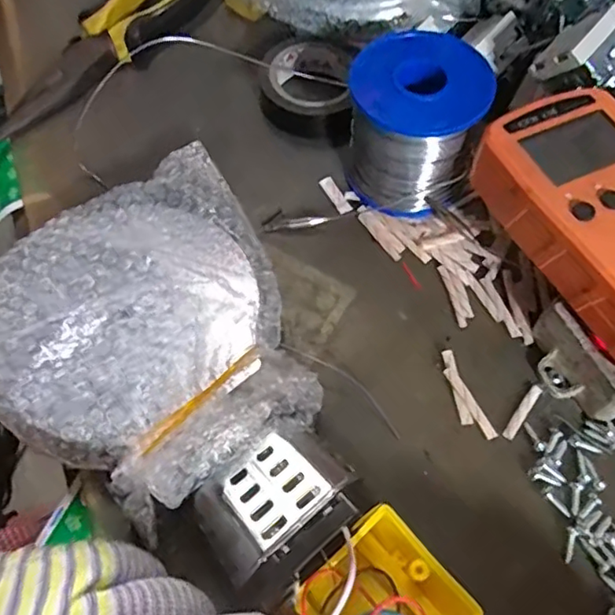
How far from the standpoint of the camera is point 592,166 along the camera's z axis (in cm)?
24.2

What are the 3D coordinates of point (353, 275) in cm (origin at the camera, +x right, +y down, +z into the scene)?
(2.3, -1.6, 29.4)

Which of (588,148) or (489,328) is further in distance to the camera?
(489,328)

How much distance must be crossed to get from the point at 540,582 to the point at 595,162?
173mm

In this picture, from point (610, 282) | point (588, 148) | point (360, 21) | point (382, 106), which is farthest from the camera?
point (360, 21)

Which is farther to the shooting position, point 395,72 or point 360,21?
point 360,21

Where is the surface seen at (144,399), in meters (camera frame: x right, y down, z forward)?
(-0.065, 0.037, 0.233)

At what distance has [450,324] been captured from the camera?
0.28m

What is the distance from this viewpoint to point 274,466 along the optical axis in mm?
206

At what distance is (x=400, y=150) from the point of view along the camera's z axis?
0.28 m

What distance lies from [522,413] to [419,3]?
0.23 m

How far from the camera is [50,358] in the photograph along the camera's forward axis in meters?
0.24

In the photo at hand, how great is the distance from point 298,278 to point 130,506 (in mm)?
134

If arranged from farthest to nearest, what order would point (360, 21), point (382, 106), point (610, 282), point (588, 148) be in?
1. point (360, 21)
2. point (382, 106)
3. point (588, 148)
4. point (610, 282)

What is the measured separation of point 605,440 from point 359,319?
121 mm

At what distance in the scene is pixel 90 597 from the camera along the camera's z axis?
167 millimetres

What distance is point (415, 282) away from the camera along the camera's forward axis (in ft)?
0.96

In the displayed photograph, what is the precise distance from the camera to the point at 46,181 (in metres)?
0.32

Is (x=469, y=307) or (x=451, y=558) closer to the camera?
(x=451, y=558)

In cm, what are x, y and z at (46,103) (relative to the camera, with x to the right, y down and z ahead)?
(-14.9, -11.7, 33.2)

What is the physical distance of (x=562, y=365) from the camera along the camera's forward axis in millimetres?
261

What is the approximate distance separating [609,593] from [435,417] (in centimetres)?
9.3

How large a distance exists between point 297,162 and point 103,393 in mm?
169
